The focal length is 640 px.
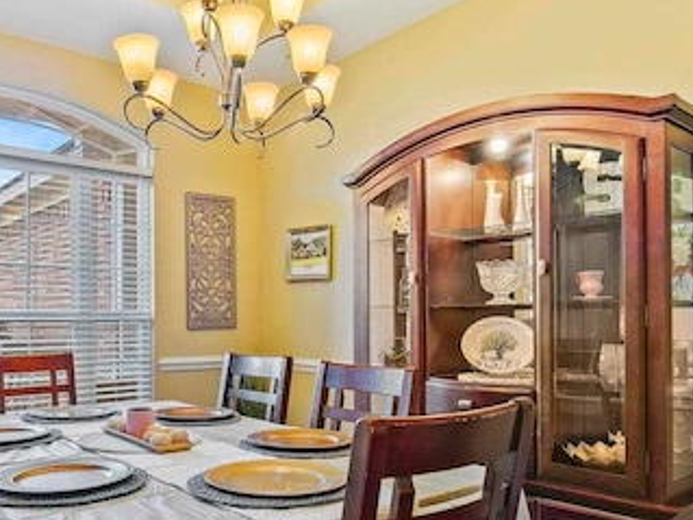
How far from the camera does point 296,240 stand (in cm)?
414

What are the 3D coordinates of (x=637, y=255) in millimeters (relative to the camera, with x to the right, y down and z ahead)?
(955, 0, 2363)

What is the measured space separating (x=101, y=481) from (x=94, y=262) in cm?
246

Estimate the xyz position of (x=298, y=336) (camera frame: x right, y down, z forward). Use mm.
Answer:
(-324, 497, 4081)

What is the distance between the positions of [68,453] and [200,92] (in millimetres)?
2975

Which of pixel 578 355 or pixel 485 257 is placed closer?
pixel 578 355

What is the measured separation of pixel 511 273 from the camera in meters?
2.93

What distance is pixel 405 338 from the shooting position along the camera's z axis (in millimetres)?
3107

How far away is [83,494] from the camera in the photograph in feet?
4.19

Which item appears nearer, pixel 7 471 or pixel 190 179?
pixel 7 471

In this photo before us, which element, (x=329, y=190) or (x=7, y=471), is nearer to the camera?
(x=7, y=471)

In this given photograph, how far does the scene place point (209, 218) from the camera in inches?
163

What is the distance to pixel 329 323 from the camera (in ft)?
12.8

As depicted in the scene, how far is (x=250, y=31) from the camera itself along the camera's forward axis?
2.10 m

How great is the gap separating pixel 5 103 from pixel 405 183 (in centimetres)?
218

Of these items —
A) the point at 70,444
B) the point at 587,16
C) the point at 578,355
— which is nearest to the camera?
the point at 70,444

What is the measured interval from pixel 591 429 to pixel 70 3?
300 centimetres

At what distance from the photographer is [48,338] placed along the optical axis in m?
3.36

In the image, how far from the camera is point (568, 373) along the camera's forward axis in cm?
254

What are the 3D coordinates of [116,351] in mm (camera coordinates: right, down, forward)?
(-1393, 550, 3642)

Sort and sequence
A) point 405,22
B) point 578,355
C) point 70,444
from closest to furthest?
1. point 70,444
2. point 578,355
3. point 405,22

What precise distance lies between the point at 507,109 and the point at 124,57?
1.45 meters

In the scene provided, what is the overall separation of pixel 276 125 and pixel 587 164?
2.32 meters
